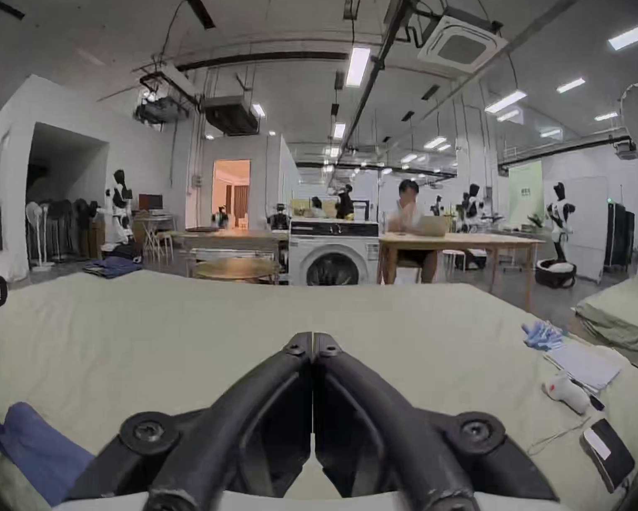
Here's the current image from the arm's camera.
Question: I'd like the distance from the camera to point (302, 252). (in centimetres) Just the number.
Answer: 151.2

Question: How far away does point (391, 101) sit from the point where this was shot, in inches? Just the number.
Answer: 283.2

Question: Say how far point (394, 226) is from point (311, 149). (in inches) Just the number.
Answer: 289.1

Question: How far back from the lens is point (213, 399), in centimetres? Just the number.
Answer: 33.8

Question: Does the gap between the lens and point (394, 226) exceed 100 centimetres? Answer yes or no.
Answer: Yes

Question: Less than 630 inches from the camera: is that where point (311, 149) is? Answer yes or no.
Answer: Yes

